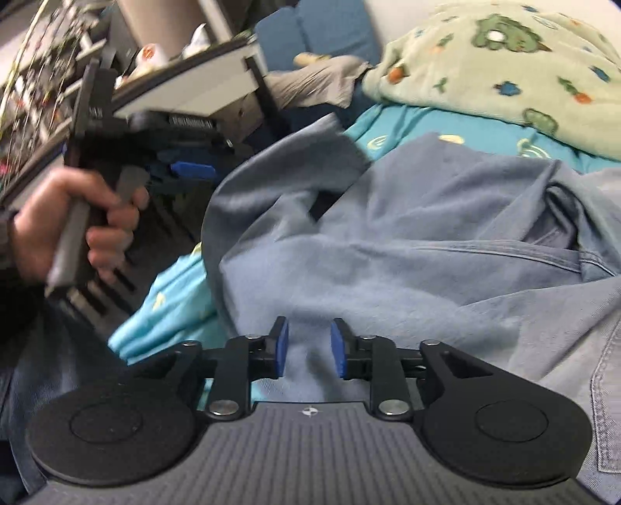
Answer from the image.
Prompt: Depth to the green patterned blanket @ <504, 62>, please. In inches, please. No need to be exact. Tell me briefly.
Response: About 16 inches from the camera.

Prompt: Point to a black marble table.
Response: I don't see any black marble table in this image.

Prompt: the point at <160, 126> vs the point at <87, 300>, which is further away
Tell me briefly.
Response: The point at <87, 300>, I'd say.

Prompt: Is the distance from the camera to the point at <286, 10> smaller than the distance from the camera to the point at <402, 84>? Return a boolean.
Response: False

